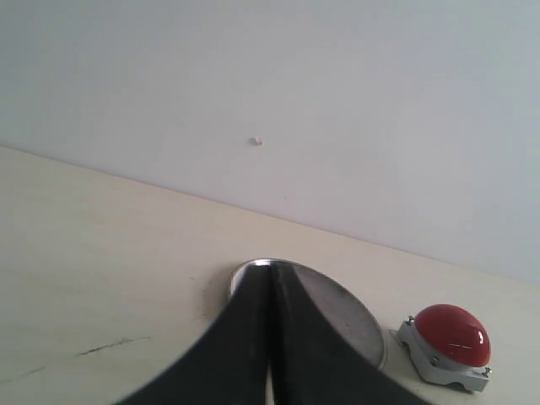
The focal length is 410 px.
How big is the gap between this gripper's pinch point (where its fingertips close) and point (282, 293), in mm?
24

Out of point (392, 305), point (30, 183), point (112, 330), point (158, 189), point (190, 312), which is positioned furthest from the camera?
point (158, 189)

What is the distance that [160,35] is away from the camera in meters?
0.590

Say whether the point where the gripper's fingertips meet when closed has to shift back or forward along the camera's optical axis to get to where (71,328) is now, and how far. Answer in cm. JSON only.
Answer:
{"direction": "forward", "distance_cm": 25.1}

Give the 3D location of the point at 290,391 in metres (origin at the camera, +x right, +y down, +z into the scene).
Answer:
(0.003, 0.031, 0.062)

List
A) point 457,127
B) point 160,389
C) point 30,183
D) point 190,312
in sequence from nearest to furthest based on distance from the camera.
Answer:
point 160,389 → point 190,312 → point 30,183 → point 457,127

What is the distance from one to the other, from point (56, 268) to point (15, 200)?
0.141m

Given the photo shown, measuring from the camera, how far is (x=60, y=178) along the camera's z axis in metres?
0.600

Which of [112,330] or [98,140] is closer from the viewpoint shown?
[112,330]

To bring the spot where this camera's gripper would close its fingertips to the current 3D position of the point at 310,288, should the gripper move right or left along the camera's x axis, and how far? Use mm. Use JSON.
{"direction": "right", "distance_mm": 57}

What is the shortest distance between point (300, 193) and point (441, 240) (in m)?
0.321

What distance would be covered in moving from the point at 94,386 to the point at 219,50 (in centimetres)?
45.8

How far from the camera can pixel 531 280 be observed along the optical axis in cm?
93.4

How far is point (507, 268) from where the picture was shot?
0.906 m

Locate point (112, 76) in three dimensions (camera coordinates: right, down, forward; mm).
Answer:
(-224, -155, 604)

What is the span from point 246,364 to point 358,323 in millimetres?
498

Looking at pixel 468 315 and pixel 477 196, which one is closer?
pixel 468 315

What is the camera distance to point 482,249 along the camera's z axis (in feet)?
2.850

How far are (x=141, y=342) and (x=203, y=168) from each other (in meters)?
0.349

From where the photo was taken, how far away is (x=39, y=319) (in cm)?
36.7

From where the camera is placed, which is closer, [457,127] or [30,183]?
[30,183]

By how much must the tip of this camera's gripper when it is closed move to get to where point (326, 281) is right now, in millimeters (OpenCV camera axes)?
(81, 104, 463)

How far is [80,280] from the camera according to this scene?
429mm

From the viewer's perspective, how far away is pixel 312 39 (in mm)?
627

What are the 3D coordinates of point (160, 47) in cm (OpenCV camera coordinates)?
(-15.4, -19.5, 59.7)

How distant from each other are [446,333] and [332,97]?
378 mm

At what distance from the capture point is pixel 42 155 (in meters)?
0.637
